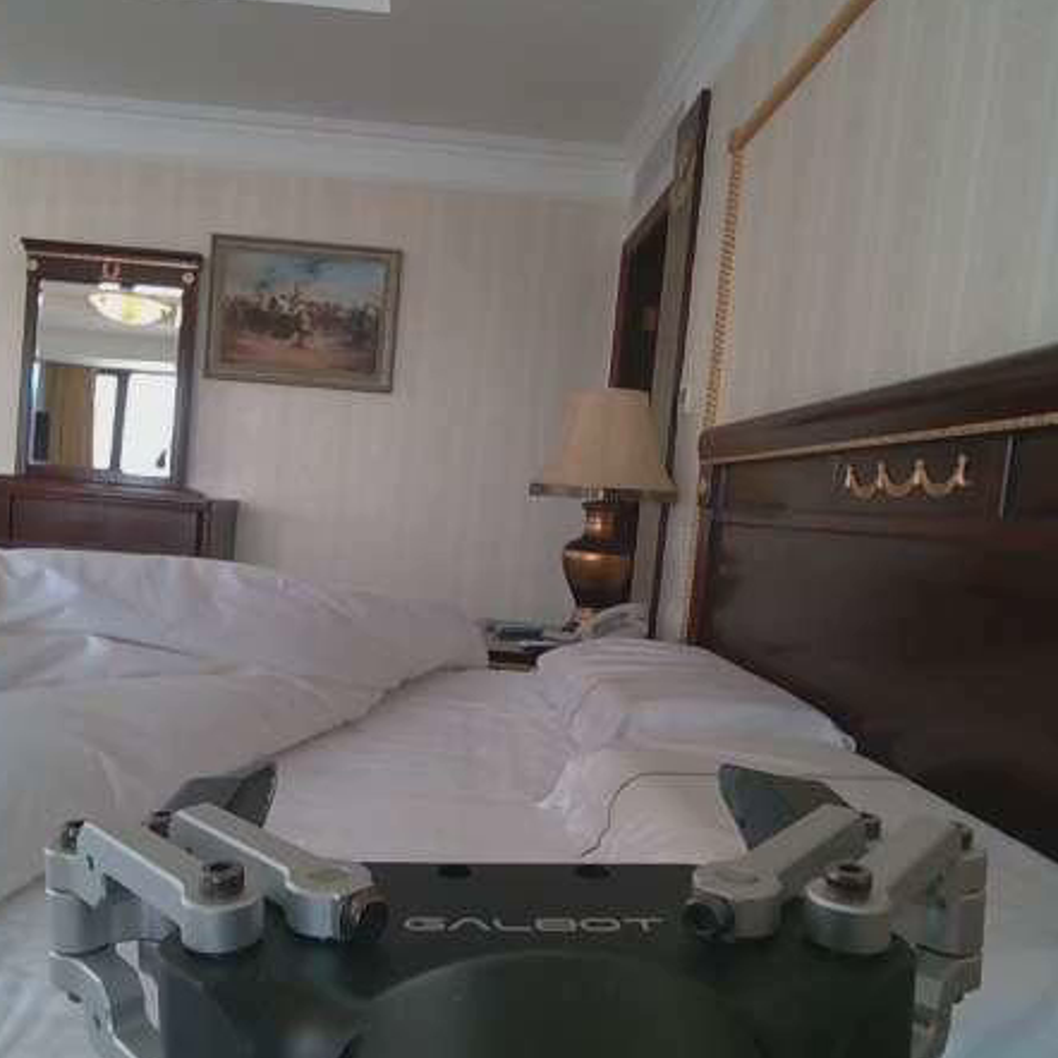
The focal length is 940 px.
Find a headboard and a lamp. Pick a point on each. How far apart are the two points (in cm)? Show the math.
Headboard: at (975, 561), depth ~ 114.3 cm
Lamp: at (606, 463), depth ~ 258.7 cm
Gap in the image plane ~ 35.7 cm
Depth gap = 258.7 - 114.3 = 144.4 cm
Total distance = sqrt(gap in the image plane**2 + depth gap**2) = sqrt(35.7**2 + 144.4**2) = 148.7 cm
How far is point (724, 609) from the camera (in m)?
2.106
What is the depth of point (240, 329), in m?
3.884
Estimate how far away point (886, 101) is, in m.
1.572
